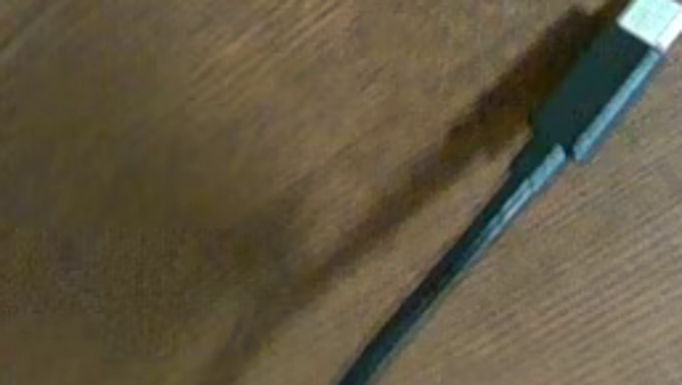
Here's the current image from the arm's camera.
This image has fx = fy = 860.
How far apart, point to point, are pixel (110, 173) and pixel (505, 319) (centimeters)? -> 8cm
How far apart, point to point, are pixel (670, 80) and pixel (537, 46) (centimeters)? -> 2cm
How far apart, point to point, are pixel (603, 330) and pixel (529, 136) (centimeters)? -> 4cm
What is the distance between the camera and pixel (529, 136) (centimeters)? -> 14cm
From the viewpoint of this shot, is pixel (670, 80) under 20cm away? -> yes
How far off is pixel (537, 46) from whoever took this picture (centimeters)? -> 14cm
